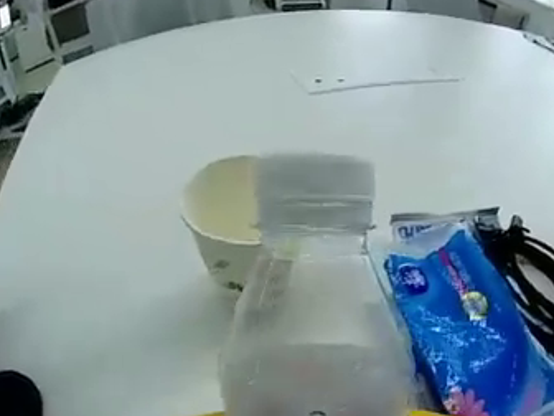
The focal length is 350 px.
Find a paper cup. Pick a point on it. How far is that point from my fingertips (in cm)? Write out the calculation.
Where the fingertips would meet: at (310, 396), depth ≈ 12.4 cm
Paper cup: at (220, 192), depth ≈ 20.1 cm
Ahead = object depth − fingertip depth = 20.1 − 12.4 = 7.7 cm
Right of the fingertips ≈ -5.6 cm
Down from the fingertips ≈ -9.2 cm
Total distance = √(ahead² + right² + down²) = √(7.7² + (-5.6)² + (-9.2)²) = 13.2 cm
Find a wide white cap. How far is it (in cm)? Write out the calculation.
Location: (304, 190)
Edge pixels: (314, 154), (314, 226)
Span in the image = 226 − 154 = 72 px
True span ≈ 1.7 cm
Depth = focal length × true span / span in the image = 350 × 1.7 / 72 = 8.3 cm
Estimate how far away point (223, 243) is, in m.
0.162
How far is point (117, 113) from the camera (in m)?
0.407
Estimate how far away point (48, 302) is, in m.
0.215
